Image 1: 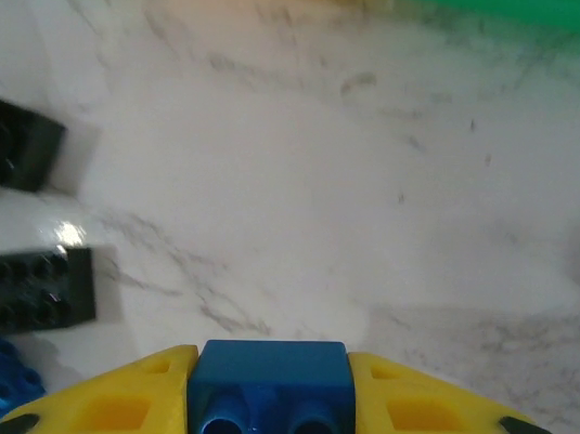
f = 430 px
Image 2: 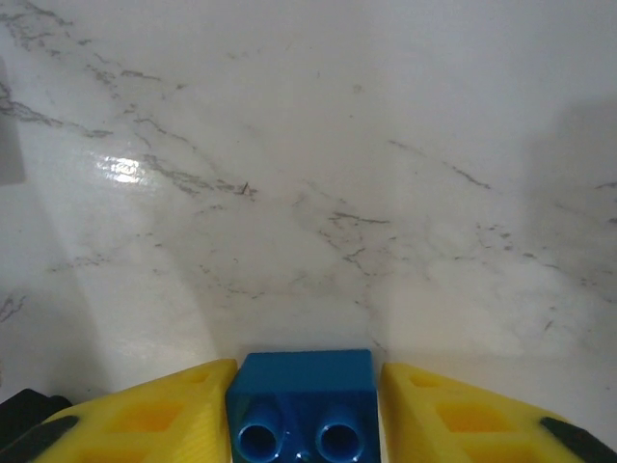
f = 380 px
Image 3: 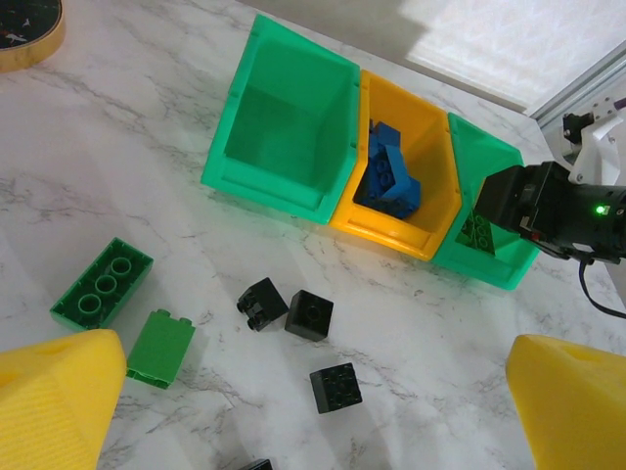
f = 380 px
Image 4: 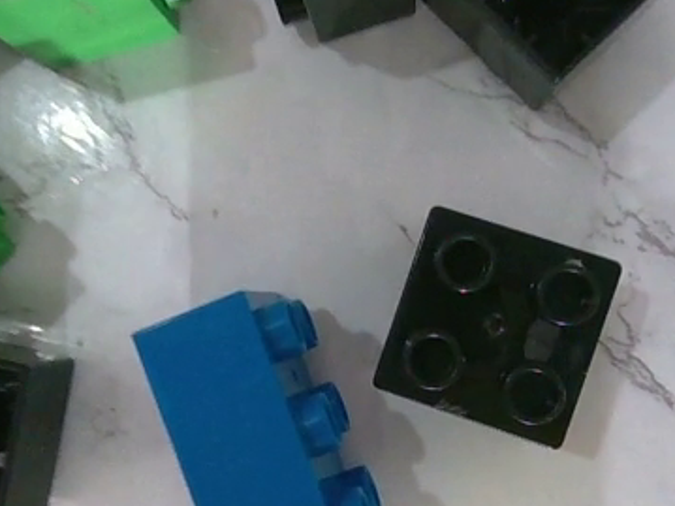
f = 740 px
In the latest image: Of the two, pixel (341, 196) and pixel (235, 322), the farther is pixel (341, 196).
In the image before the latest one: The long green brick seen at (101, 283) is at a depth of 25.9 cm.
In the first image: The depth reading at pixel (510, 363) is 16.5 cm.
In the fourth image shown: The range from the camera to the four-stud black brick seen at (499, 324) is 11.8 cm.
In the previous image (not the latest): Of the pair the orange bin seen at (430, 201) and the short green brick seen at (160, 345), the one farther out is the orange bin.
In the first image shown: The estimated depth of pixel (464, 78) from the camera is 17.3 cm.
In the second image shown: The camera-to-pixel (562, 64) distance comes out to 8.1 cm.
